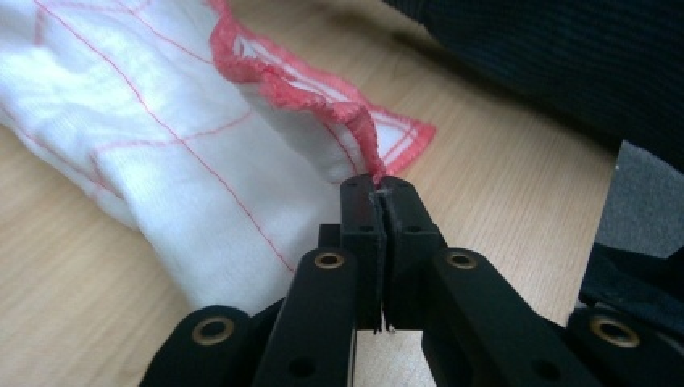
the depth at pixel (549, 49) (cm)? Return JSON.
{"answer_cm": 16.5}
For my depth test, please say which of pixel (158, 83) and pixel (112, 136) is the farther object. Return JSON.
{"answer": "pixel (158, 83)"}
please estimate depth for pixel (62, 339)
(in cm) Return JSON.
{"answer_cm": 11.9}
